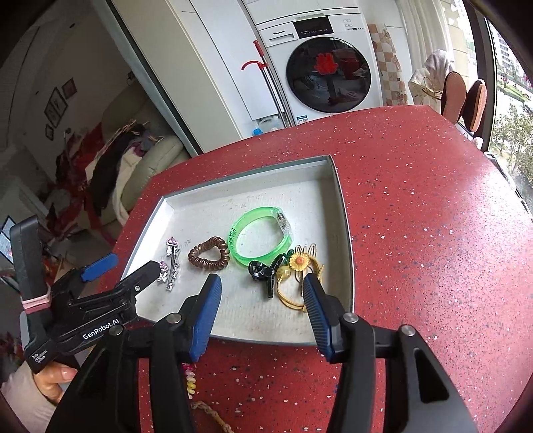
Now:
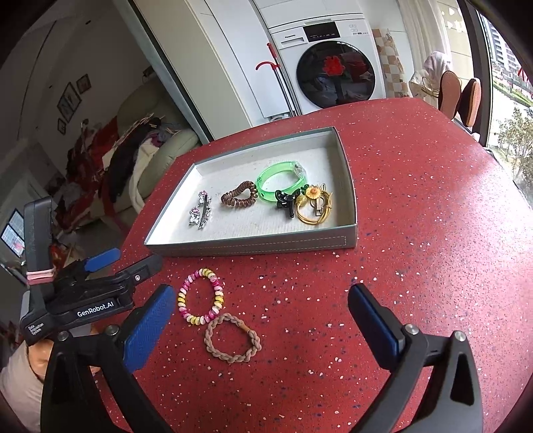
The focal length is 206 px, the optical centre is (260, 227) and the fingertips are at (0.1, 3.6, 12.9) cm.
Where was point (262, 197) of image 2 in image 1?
[235, 258]
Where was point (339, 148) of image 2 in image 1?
[335, 183]
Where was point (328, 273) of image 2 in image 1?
[311, 375]
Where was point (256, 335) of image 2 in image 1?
[229, 429]
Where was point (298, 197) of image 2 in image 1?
[280, 270]
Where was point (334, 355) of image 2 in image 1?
out of view
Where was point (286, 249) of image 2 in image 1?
[262, 340]
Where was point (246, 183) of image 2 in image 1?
[215, 240]
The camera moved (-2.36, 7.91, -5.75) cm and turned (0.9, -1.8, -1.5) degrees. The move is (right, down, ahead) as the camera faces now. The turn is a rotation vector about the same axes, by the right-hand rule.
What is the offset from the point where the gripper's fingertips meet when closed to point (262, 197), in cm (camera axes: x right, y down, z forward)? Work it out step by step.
Match in image 1: (235, 258)
Lens distortion: small
Corrected for the turn = (235, 258) rotated by (-0.9, 1.8, 1.5) degrees = (241, 261)
Shift in y = 261 - 197 = 64 px
Pixels from centre = 261 - 227 = 34 px
Depth = (focal length · move down - pixels from centre · move ahead) / shift = (206 · 7.91 - 34 · (-5.75)) / 64 = (1629.46 - (-195.5)) / 64 = 1824.96 / 64 = 28.5 cm
Right of the camera ≈ 0.2 cm
Down from the camera ≈ -4.3 cm
Offset = (right, down, depth) - fingertips = (0.2, -4.3, 28.5) - (0.1, 3.6, 12.9) = (0.1, -7.9, 15.6) cm
Would closing now pinch that exact spot? no
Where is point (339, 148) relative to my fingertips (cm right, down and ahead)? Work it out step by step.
Match in image 1: (335, 183)
Lens distortion: too large to triangulate
Estimated depth ≈ 27.3 cm
Right of the camera ≈ 11.7 cm
Down from the camera ≈ -11.8 cm
Offset = (right, down, depth) - fingertips = (11.7, -11.8, 27.3) - (0.1, 3.6, 12.9) = (11.6, -15.4, 14.4) cm
Would closing now pinch that exact spot? no
